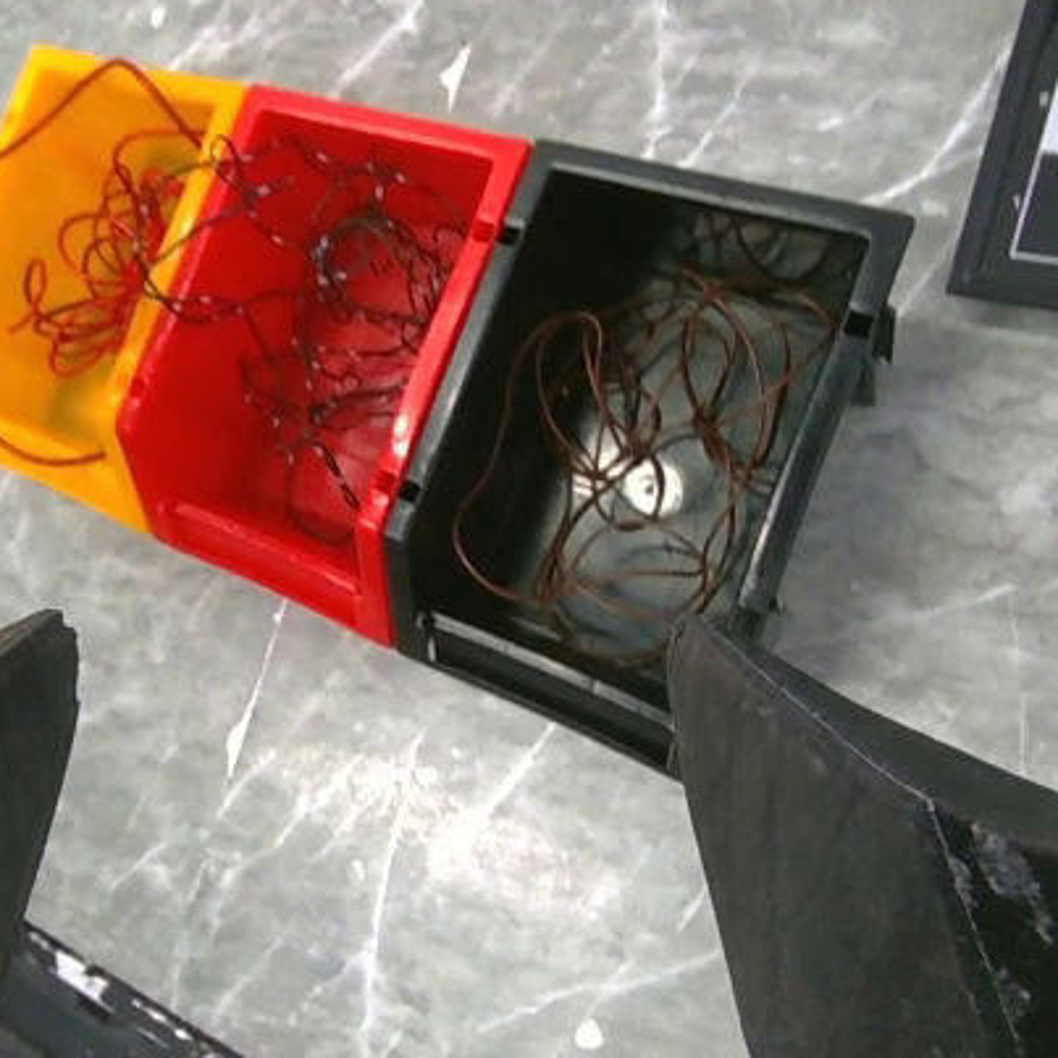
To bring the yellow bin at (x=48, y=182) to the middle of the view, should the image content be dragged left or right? right
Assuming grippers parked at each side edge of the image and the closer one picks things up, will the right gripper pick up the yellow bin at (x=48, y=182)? no
